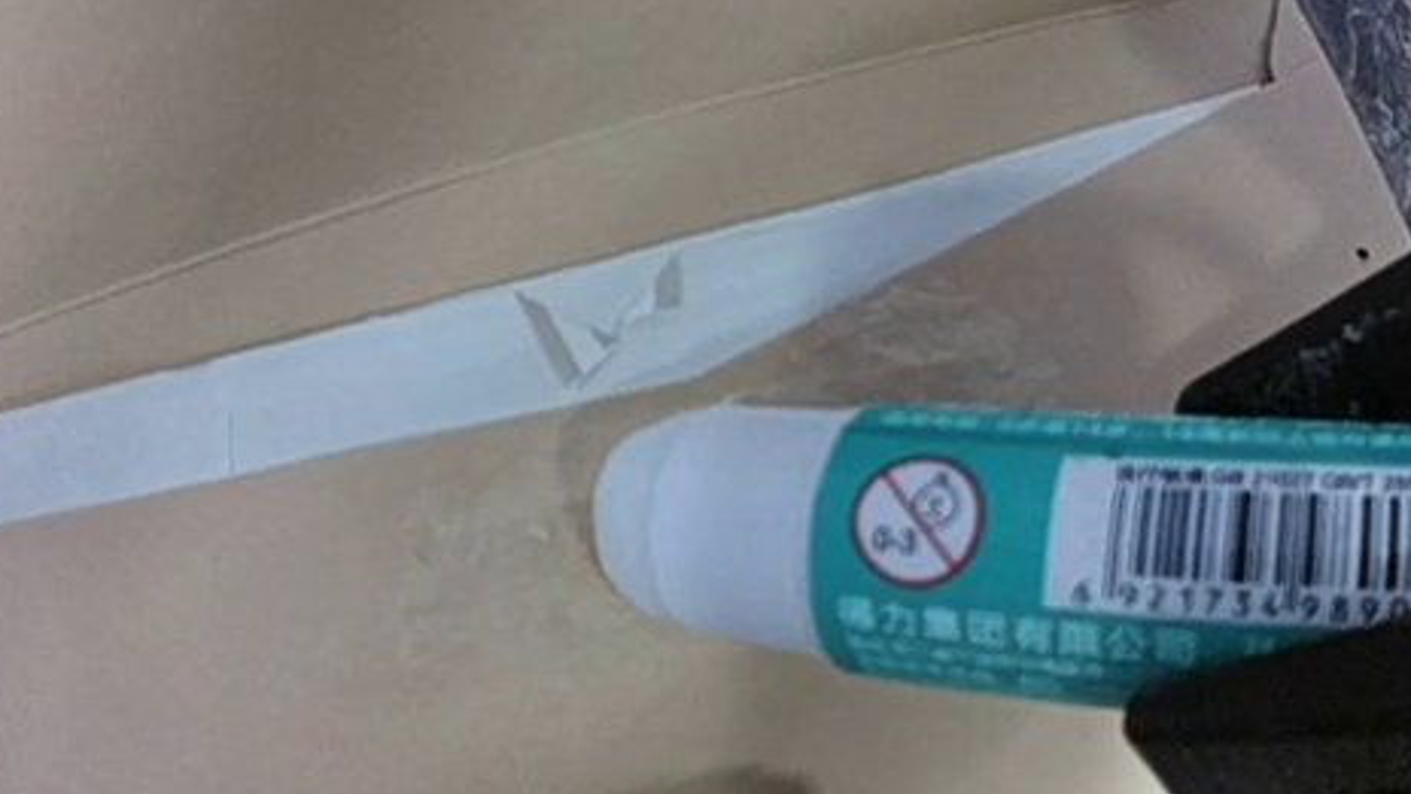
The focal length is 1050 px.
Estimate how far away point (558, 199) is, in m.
0.105
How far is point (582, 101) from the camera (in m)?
0.107
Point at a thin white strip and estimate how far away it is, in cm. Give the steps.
Location: (658, 314)
Opposite edges: (541, 276), (574, 402)
Span in pixels = sqrt((574 - 541)^2 + (402 - 276)^2) = 130 px
Physical span: about 1.3 cm
Distance from the camera = focal length * physical span / span in pixels = 1050 * 1.3 / 130 = 10.5 cm
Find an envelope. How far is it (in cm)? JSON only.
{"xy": [618, 16], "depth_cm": 10.7}
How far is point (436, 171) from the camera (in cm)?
10.1
